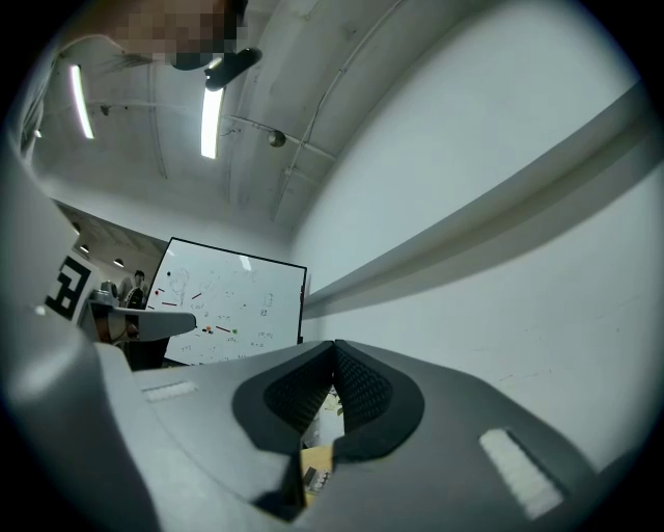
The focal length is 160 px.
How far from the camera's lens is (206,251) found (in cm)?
99.9

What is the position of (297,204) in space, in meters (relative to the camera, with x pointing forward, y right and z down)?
(2.365, -0.590, -0.921)

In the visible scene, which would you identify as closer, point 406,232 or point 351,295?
point 406,232

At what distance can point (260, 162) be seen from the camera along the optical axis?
6.229 feet

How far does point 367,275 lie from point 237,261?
95.8 centimetres

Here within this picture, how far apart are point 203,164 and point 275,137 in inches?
70.27

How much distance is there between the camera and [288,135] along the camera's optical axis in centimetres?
134.6

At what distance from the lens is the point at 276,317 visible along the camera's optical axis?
103.7 cm

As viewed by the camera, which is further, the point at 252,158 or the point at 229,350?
the point at 252,158

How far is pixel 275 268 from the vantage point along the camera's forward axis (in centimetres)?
118.7

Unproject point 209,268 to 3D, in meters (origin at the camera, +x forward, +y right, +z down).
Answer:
(0.963, -0.916, 0.048)

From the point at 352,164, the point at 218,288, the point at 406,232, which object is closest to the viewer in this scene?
the point at 406,232

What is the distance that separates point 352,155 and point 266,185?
65.65 inches

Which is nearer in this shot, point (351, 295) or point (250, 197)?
point (351, 295)

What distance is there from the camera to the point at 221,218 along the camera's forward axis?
229.8 cm

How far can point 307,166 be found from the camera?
1.75 m

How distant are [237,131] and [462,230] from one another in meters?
2.34

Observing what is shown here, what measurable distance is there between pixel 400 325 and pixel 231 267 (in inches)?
45.52

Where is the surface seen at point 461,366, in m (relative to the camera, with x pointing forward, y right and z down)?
(0.358, 0.401, 0.330)

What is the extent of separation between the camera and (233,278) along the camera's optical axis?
40.04 inches

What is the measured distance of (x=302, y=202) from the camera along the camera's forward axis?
7.625 feet

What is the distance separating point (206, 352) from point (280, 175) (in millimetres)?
2321

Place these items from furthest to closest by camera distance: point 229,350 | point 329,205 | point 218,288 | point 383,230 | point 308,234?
point 308,234 > point 329,205 > point 218,288 > point 229,350 > point 383,230
